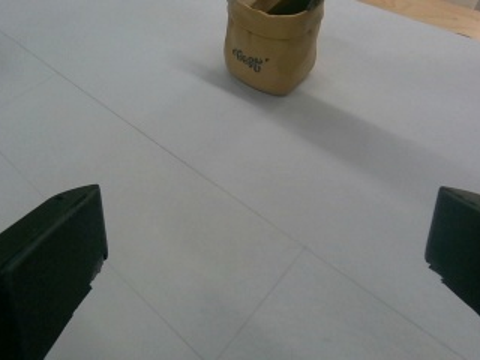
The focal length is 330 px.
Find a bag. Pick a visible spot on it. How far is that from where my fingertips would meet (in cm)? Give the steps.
Where the fingertips would meet: at (260, 204), depth ≈ 11.2 cm
Bag: at (275, 45), depth ≈ 25.5 cm
Ahead = object depth - fingertip depth = 25.5 - 11.2 = 14.3 cm
Right of the fingertips ≈ 2.3 cm
Down from the fingertips ≈ -11.4 cm
Distance = √(ahead² + right² + down²) = √(14.3² + 2.3² + (-11.4)²) = 18.4 cm
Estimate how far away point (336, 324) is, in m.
0.189
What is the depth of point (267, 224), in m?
0.227
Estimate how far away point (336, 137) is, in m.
0.268
